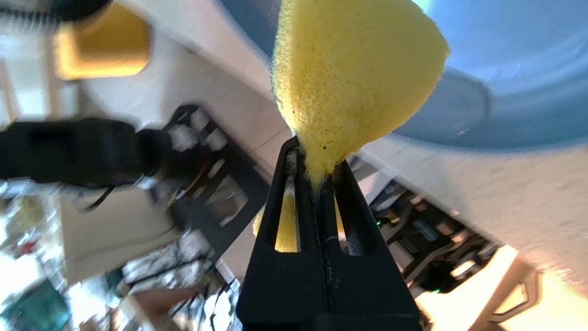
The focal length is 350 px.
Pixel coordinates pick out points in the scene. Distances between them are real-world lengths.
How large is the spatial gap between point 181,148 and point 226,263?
0.587 feet

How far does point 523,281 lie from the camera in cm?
89.4

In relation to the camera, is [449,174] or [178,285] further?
[178,285]

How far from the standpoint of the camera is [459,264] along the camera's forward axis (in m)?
1.051

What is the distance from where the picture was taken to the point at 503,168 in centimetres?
28.1

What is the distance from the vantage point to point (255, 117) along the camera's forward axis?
168.2 cm

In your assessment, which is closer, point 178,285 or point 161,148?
point 161,148

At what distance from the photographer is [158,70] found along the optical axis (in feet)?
6.902

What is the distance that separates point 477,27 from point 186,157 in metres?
0.386

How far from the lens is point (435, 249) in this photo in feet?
3.192

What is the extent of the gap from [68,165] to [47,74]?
78.2cm

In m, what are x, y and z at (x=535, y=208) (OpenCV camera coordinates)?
(0.186, 0.033, 0.274)

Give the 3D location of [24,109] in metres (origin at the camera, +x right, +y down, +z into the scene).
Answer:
(-0.927, -0.191, 1.132)

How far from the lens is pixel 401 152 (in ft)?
1.088

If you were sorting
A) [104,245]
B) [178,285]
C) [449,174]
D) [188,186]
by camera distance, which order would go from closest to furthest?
[449,174] < [188,186] < [104,245] < [178,285]

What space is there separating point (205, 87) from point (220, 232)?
4.871 feet

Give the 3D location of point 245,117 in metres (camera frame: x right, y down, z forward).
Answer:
(-0.249, -0.237, 1.725)

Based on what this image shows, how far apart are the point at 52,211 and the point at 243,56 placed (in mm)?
1226

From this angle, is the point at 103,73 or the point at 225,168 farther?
the point at 103,73

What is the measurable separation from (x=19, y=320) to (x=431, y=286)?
13.789 feet

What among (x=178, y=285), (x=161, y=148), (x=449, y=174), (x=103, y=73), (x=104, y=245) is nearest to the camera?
(x=449, y=174)

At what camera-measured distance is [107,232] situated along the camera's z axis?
1.571 metres

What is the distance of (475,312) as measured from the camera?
965 millimetres
